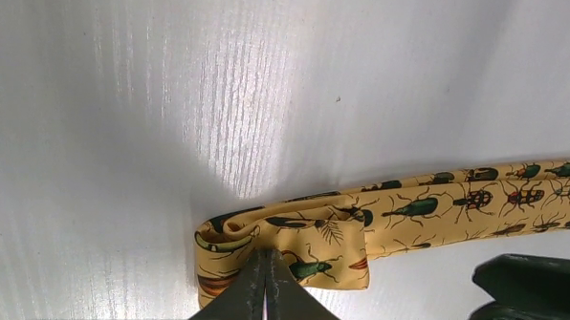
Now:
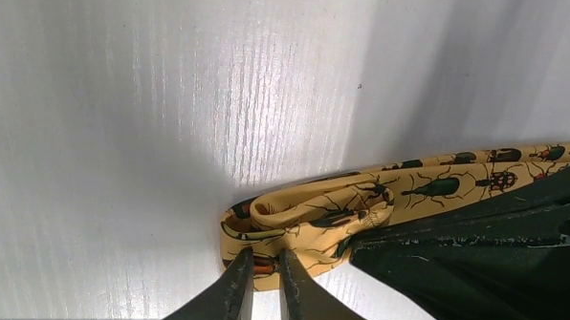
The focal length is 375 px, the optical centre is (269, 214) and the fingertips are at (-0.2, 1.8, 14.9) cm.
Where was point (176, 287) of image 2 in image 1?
[155, 293]
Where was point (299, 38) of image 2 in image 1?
[275, 49]
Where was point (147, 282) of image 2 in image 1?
[127, 287]
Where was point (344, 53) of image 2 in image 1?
[323, 65]
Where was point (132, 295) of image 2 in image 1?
[111, 300]
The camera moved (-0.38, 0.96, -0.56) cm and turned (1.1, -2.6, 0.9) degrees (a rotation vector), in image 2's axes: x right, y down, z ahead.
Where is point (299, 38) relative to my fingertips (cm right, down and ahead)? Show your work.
In image 1: (275, 49)
Lens distortion: small
With the camera's turn undone = (275, 49) rotated by (-1.1, 2.6, -0.9) degrees = (289, 57)
Parallax in y = 57 - 38 = 19 px
Pixels from centre = 57 - 214 = -157 px
Depth = (focal length · move down - pixels from centre · move ahead) / parallax = (375 · 0.96 - (-157) · (-0.56)) / 19 = (360 - 87.92) / 19 = 272.08 / 19 = 14.3 cm
Right of the camera = (x - centre x) · depth / focal length = (299 - 269) · 14.3 / 375 = 1.1 cm
Down from the camera = (y - centre y) · depth / focal length = (38 - 214) · 14.3 / 375 = -6.7 cm
Offset = (right, down, depth) - fingertips = (1.1, -6.7, 14.3) - (-0.2, 1.8, 14.9) = (1.3, -8.5, -0.6) cm
Between the fingers? no
